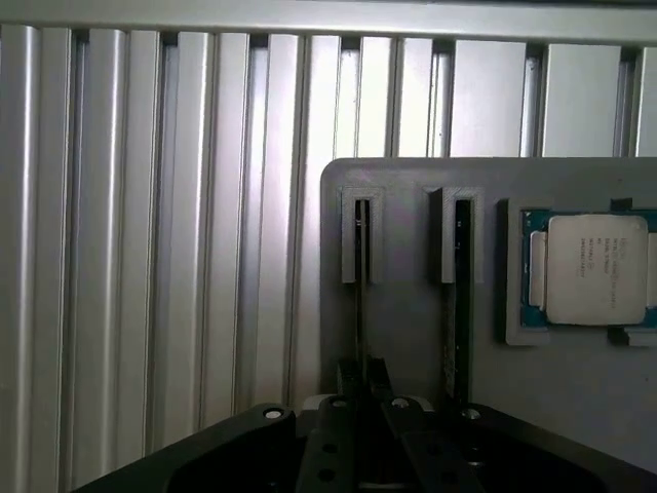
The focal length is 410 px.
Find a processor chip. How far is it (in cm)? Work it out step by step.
Position in the image: (596, 264)
Edges: (595, 325), (597, 214)
Apparent size = √((597 − 595)² + (325 − 214)²) = 111 px
Actual size ≈ 4.2 cm
Distance = focal length × actual size / apparent size = 410 × 4.2 / 111 = 15.5 cm
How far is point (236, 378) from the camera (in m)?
0.180
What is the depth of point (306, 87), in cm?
17.6
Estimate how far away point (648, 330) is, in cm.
15.5
